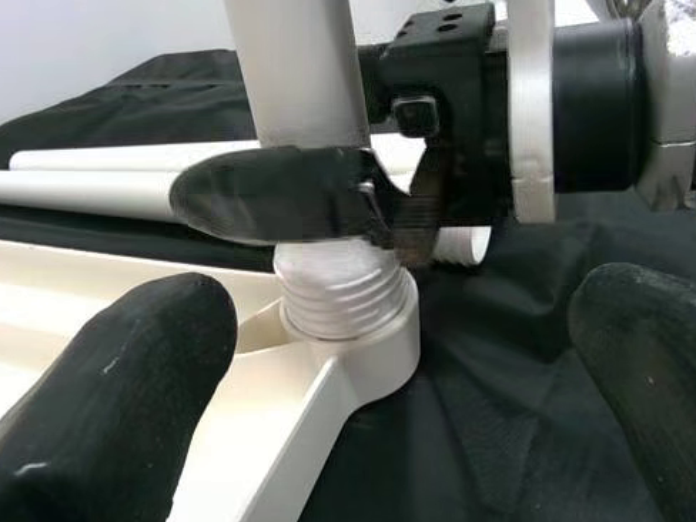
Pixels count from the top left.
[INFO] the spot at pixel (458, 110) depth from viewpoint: 16 cm
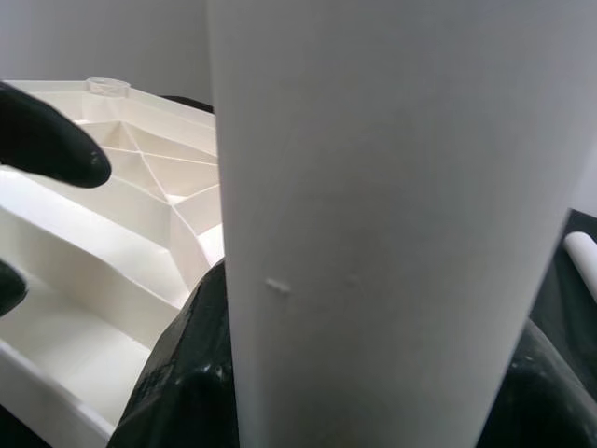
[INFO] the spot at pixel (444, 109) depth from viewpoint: 4 cm
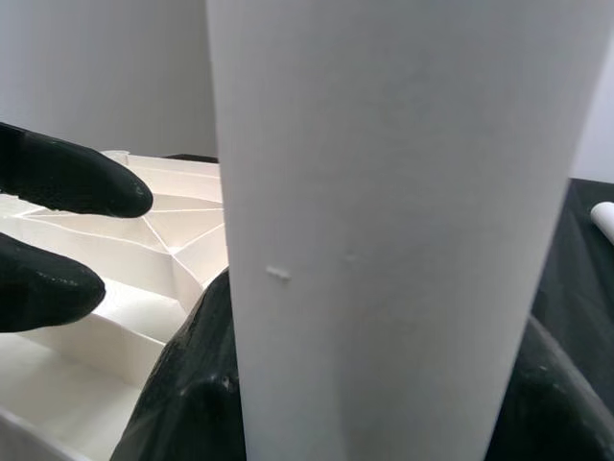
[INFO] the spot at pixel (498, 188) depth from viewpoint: 5 cm
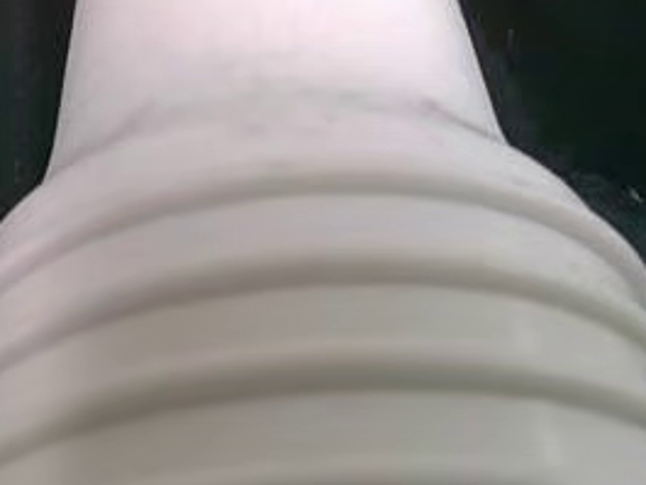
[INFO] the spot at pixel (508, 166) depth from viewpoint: 7 cm
